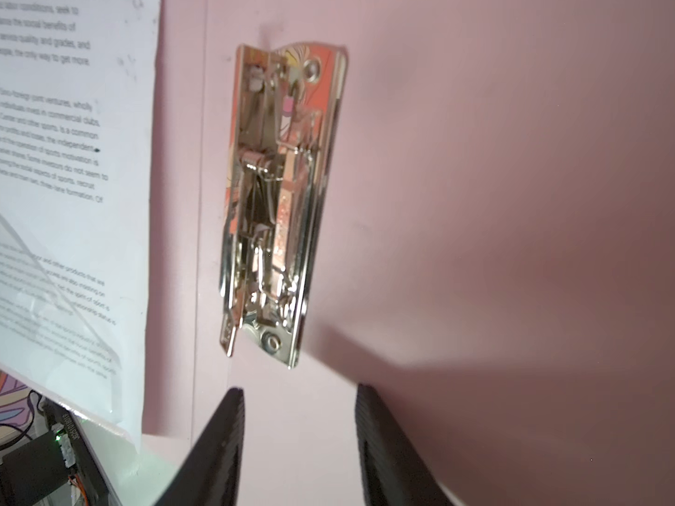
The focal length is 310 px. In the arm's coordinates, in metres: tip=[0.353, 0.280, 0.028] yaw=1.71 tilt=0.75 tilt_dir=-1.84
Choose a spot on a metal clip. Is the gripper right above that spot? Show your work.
Metal clip: at (282, 200)
Spot straight below the gripper: (325, 377)
Offset right in the picture ≈ -0.014 m
Offset up in the picture ≈ 0.056 m
Picture right, in the arm's axes = (cos(yaw), sin(yaw)) = (cos(1.71), sin(1.71)) = (-0.139, 0.990)
Picture up, in the arm's axes = (-sin(yaw), cos(yaw)) = (-0.990, -0.139)
Move = offset right × picture right + offset up × picture up = -0.014 × (-0.139, 0.990) + 0.056 × (-0.990, -0.139) = (-0.053, -0.022) m
Target = tip + move = (0.353, 0.280) + (-0.053, -0.022) = (0.300, 0.258) m
Length of the move = √((-0.053)² + (-0.022)²) = 0.057 m
Lined up (within 0.02 m)? 0.057 ≥ 0.02, so no
